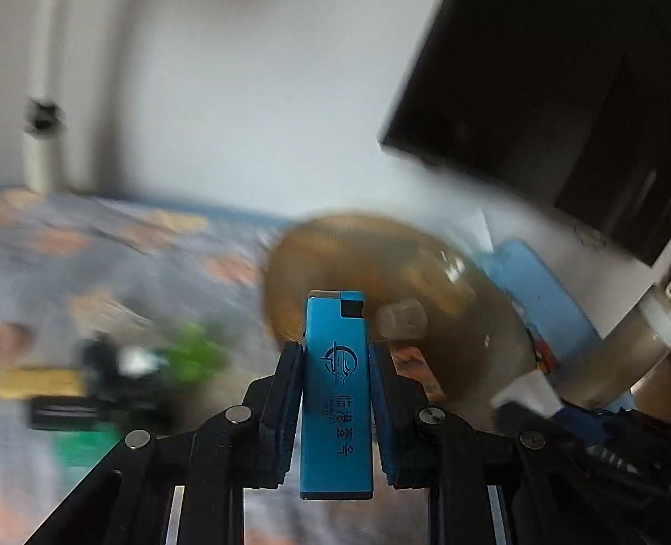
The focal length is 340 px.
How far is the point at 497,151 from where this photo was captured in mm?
315

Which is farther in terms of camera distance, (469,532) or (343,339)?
(343,339)

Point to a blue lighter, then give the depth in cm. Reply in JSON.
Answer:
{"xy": [336, 392], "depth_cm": 10.5}

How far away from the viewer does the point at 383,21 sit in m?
0.29

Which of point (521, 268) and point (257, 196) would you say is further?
point (521, 268)

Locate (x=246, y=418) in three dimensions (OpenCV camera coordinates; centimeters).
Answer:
(-2.1, 3.5, 7.4)

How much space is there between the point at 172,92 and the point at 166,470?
1.188 ft

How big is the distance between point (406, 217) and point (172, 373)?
0.38 metres

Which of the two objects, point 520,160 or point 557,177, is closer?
point 520,160

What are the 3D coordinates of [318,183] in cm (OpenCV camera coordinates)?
(-2.2, -11.3, 41.8)

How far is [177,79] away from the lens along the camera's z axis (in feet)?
0.94

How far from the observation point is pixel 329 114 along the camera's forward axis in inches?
14.11

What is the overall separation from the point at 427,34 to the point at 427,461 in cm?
30.6

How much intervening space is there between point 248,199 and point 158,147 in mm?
134

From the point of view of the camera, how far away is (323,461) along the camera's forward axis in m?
0.09

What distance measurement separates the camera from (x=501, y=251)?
545 millimetres

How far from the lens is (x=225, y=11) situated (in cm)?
25.0

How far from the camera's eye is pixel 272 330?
0.21 meters
